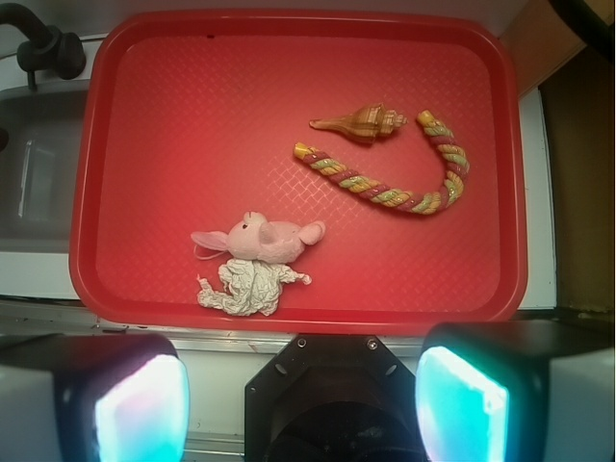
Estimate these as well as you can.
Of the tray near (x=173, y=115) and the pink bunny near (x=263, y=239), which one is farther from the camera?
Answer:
The tray
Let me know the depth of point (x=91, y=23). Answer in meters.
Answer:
0.324 metres
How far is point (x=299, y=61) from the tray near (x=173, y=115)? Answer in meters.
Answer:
0.141 metres
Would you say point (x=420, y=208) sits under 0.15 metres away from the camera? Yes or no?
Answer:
No
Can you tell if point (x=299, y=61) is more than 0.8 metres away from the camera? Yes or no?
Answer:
No
